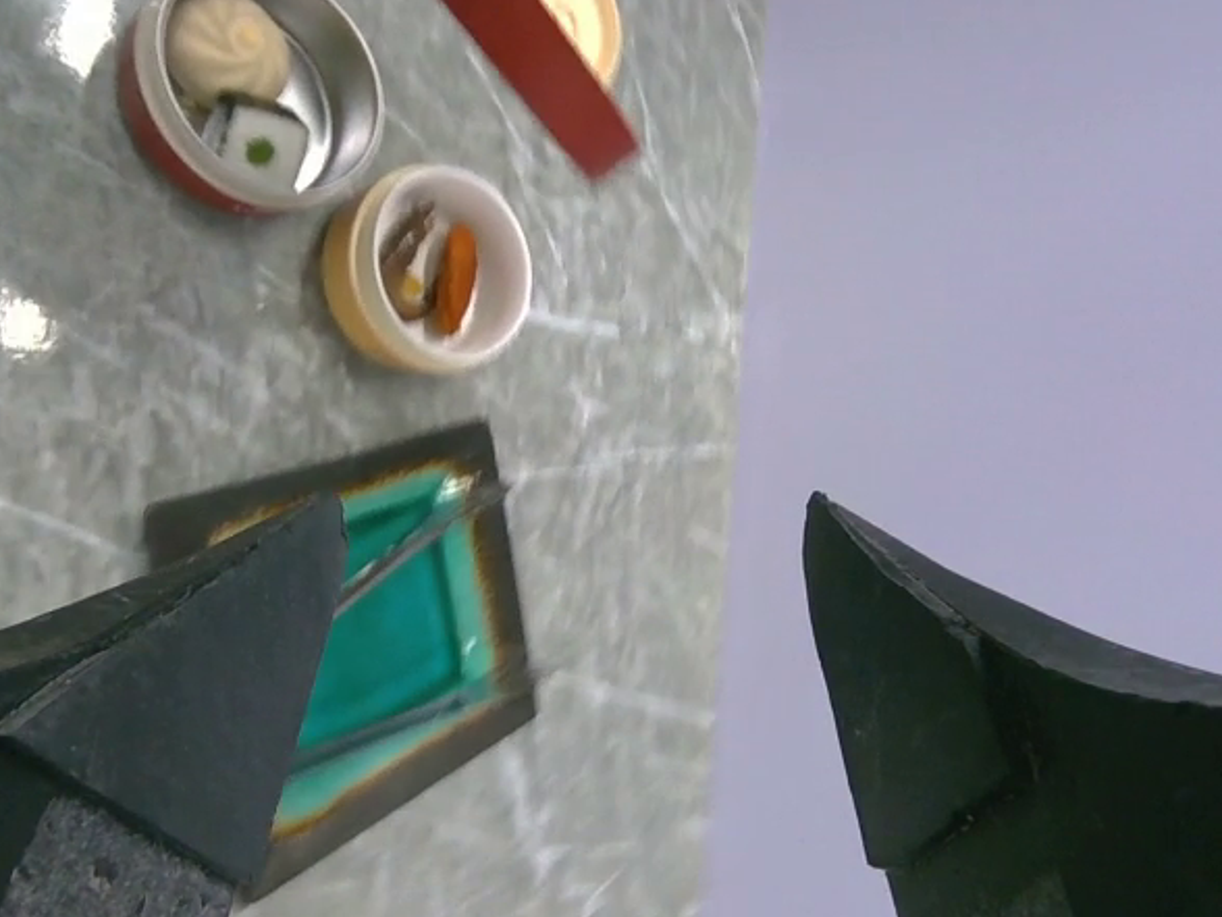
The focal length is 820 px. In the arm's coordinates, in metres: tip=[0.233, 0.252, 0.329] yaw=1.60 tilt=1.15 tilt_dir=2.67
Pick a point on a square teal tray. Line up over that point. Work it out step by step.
Square teal tray: at (437, 626)
Going straight down, the gripper lands at: (84, 481)
Gap right in the image ≈ 0.190 m
Gap up in the image ≈ -0.092 m
Image right, in the arm's axes = (cos(yaw), sin(yaw)) = (cos(1.60), sin(1.60)) = (-0.029, 1.000)
Image up, in the arm's axes = (-sin(yaw), cos(yaw)) = (-1.000, -0.029)
Move = gap right × image right + gap up × image up = 0.190 × (-0.029, 1.000) + (-0.092) × (-1.000, -0.029) = (0.086, 0.193) m
Target = tip + move = (0.233, 0.252) + (0.086, 0.193) = (0.319, 0.445) m
Length of the move = √(0.086² + 0.193²) = 0.211 m
Lined up before moving (within 0.02 m)? 0.211 ≥ 0.02, so no
